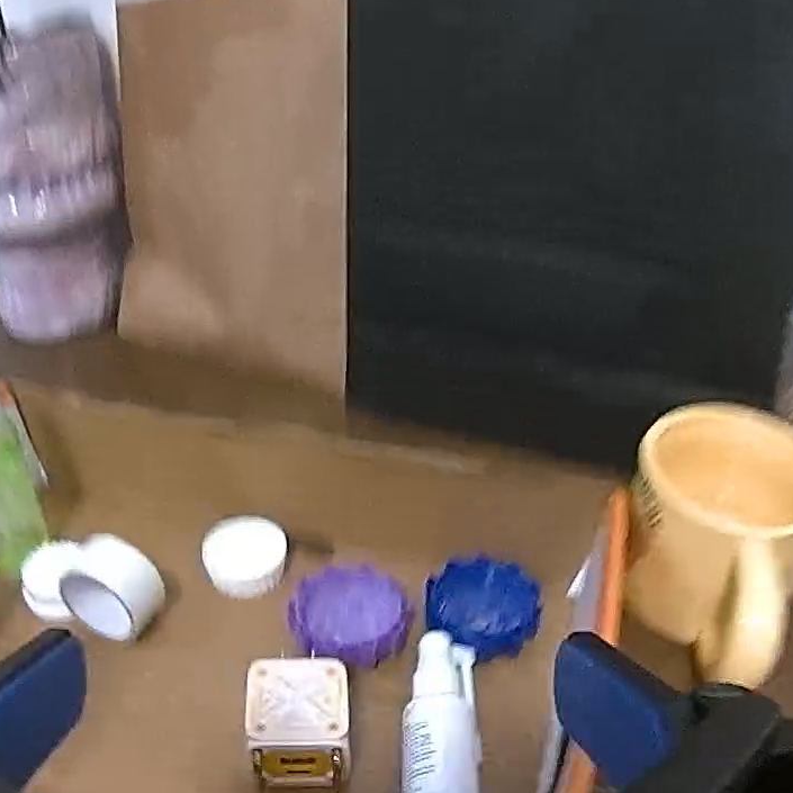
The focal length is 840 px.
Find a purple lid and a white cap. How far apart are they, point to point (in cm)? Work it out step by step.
Purple lid: at (350, 613), depth ≈ 36.7 cm
White cap: at (245, 557), depth ≈ 40.7 cm
Difference in the image plane ≈ 5.4 cm
Depth difference = 40.7 - 36.7 = 4.0 cm
Total distance = √(difference in the image plane² + depth difference²) = √(5.4² + 4.0²) = 6.7 cm
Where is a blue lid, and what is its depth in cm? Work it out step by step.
Location: (485, 607)
Opposite edges: (435, 573), (534, 637)
Span in the image = √((534 - 435)² + (637 - 573)²) = 118 px
Real span ≈ 5.5 cm
Depth = focal length · real span / span in the image = 840 · 5.5 / 118 = 39.2 cm
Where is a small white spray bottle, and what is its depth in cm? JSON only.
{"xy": [440, 748], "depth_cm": 30.1}
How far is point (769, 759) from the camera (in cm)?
8.0
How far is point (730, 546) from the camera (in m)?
0.32
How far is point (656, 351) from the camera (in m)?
0.43
